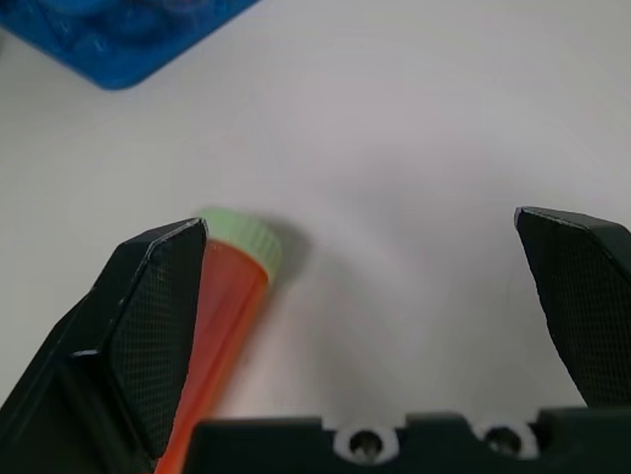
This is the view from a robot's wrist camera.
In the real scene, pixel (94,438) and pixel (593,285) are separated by 0.08m, point to point.
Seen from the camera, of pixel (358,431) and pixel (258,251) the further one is pixel (258,251).
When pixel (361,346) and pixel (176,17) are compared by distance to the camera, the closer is pixel (361,346).
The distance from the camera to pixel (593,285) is 0.07m.
